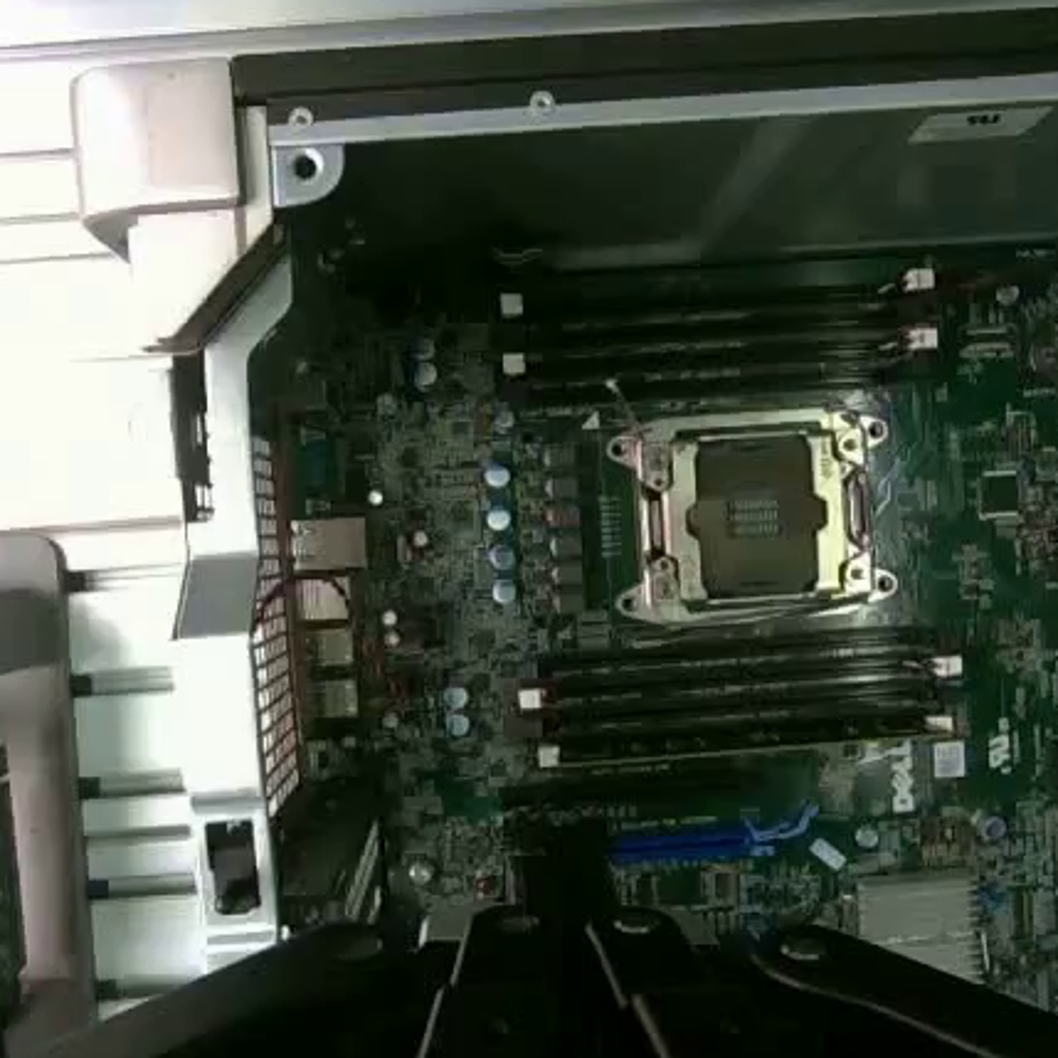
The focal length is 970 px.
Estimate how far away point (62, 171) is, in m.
0.360
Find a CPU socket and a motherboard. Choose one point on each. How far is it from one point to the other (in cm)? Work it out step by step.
CPU socket: pixel (753, 499), depth ≈ 34.8 cm
Motherboard: pixel (736, 570), depth ≈ 34.9 cm
Gap across the image ≈ 2.6 cm
Depth gap = 34.9 − 34.8 = 0.1 cm
Total distance = √(gap across the image² + depth gap²) = √(2.6² + 0.1²) = 2.6 cm
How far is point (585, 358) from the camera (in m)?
0.344
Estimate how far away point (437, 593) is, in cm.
35.0
